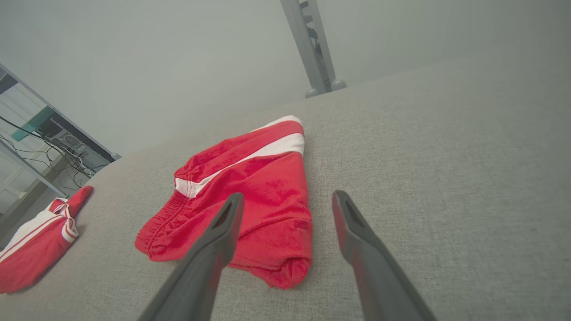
Question: For this image, determine the depth of pixel (173, 79). Reply in plain English.
Answer: Close to 655 millimeters.

Question: For this image, determine the depth of the shorts located at (250, 187). Reply in plain English.
Answer: Close to 199 millimeters.

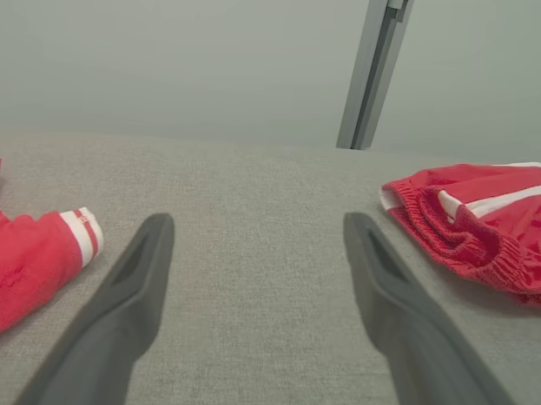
Question: For this image, determine the depth of pixel (338, 339). Reply in plain English.
Answer: Close to 224 millimeters.

Question: For this image, determine the depth of pixel (3, 232). Reply in plain English.
Answer: Close to 233 millimeters.

